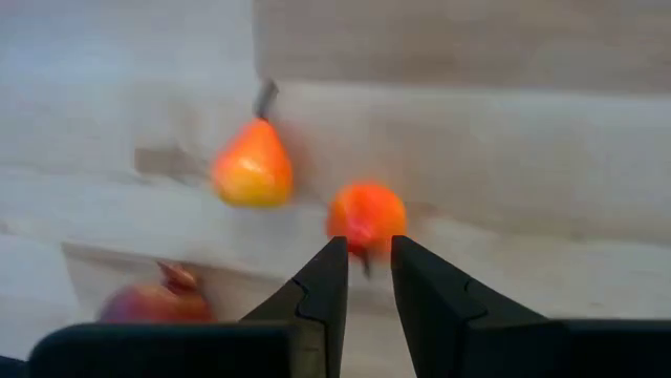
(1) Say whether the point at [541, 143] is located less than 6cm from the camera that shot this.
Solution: Nope.
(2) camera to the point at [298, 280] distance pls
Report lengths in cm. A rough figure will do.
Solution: 7
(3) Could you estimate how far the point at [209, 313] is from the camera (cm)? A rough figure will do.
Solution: 17
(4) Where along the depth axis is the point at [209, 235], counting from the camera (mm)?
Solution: 164
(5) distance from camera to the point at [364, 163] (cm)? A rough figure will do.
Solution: 14
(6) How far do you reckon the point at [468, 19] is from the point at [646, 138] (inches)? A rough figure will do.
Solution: 3
